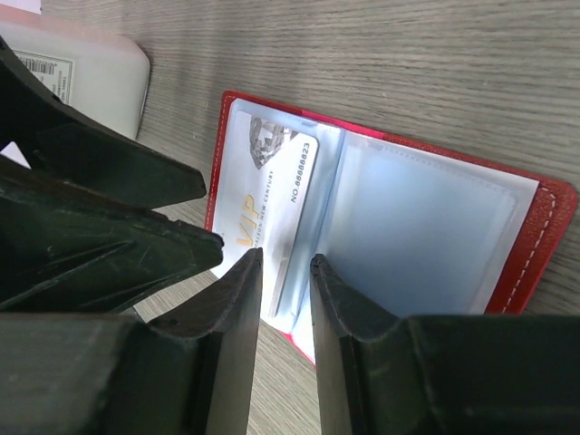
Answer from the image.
After spinning the image a full circle, would the red cover @ (553, 207) lie right or left of centre? Answer in JSON.
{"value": "right"}
The red cover @ (553, 207) would linger in the frame longest under a pan in which direction, right or left? Answer in JSON.
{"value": "right"}
